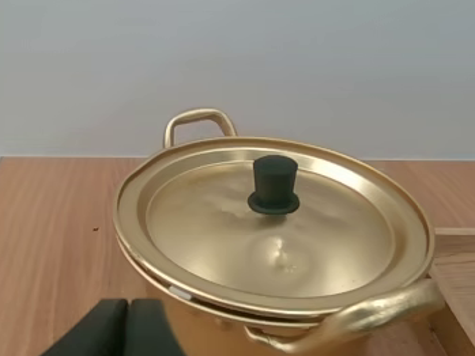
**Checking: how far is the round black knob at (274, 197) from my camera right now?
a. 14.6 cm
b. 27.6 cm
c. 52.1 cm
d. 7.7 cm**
b

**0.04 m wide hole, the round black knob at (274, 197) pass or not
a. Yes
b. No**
a

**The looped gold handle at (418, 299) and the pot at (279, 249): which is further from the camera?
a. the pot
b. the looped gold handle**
a

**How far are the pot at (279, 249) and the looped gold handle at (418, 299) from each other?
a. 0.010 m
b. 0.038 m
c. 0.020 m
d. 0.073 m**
d

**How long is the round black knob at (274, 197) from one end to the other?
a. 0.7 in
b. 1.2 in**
b

